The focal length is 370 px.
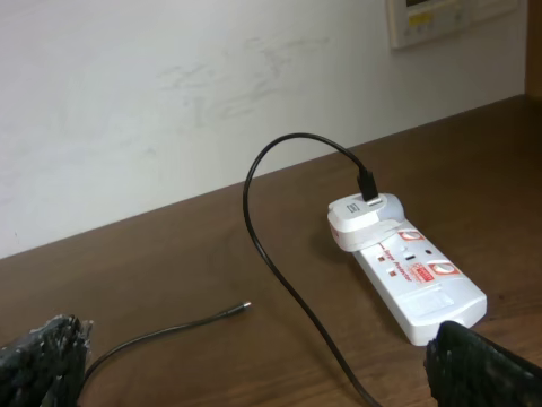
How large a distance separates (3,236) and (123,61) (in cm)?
35.7

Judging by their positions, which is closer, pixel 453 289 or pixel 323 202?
pixel 453 289

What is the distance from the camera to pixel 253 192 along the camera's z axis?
58.5 centimetres

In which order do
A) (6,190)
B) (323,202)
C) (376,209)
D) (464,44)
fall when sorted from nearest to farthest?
(376,209), (323,202), (6,190), (464,44)

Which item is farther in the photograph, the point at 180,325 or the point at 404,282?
the point at 180,325

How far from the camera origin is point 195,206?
596 mm

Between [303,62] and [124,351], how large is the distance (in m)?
0.466

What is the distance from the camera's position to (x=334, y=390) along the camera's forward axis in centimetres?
26.6

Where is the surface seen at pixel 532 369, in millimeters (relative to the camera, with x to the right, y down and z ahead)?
(48, 31, 68)

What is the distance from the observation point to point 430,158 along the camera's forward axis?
1.765 ft

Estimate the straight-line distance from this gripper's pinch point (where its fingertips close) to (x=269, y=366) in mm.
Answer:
224

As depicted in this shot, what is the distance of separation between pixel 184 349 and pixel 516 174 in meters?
0.428

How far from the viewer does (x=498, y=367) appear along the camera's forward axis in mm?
72

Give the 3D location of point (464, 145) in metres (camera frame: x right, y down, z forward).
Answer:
(0.286, -0.086, 0.547)

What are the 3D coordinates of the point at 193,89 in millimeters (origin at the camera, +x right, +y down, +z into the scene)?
(-118, -174, 557)

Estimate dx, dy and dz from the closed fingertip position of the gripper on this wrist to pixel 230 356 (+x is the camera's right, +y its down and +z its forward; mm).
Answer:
(-32, 97, 220)

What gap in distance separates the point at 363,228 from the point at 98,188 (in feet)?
1.456

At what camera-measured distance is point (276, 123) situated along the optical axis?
604 mm

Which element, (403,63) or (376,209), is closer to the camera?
(376,209)

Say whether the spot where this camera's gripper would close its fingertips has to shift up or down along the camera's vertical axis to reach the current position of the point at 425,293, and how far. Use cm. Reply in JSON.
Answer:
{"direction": "down", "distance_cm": 3.6}

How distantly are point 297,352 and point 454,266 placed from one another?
0.495 feet

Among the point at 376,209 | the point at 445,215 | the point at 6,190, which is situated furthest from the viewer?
the point at 6,190

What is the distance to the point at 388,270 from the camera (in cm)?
32.4

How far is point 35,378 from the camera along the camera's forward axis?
75 mm

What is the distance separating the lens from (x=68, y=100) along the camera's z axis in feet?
1.735

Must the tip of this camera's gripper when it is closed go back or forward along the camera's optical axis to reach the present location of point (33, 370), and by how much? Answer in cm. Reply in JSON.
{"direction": "back", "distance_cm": 2.1}

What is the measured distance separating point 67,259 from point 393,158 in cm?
52.1
